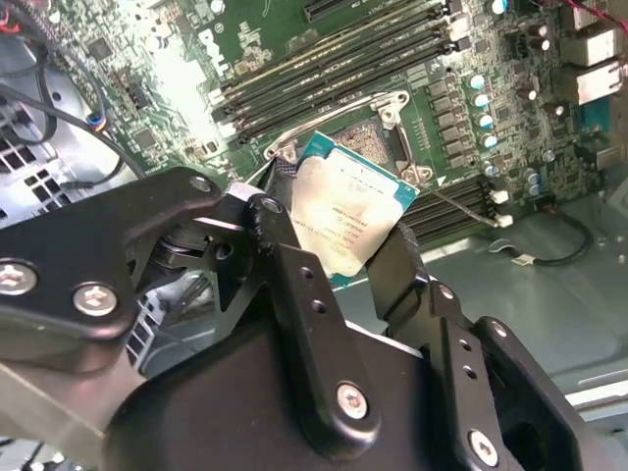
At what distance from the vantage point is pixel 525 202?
0.942ft

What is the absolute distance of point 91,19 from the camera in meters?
0.23

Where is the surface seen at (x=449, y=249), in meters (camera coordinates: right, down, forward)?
(0.107, 0.013, 0.303)

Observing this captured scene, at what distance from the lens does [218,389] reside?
0.06 m

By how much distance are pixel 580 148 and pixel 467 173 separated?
73 millimetres

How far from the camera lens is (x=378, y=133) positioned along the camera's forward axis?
259 millimetres

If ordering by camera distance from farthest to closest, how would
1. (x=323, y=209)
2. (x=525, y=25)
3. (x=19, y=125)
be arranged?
(x=19, y=125), (x=525, y=25), (x=323, y=209)

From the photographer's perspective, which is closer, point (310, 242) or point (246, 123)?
point (310, 242)

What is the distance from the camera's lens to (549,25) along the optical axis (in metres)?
0.23

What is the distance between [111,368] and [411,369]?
0.203 feet

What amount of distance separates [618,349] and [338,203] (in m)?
0.15

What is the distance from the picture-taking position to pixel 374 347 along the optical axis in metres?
0.09

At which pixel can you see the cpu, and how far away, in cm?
(344, 222), 14.8 cm

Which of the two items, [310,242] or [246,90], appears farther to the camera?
[246,90]

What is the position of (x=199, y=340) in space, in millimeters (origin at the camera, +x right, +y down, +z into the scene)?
(-98, 93, 337)

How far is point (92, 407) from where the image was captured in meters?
0.06

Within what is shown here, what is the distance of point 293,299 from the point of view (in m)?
0.08

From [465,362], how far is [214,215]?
7.4cm
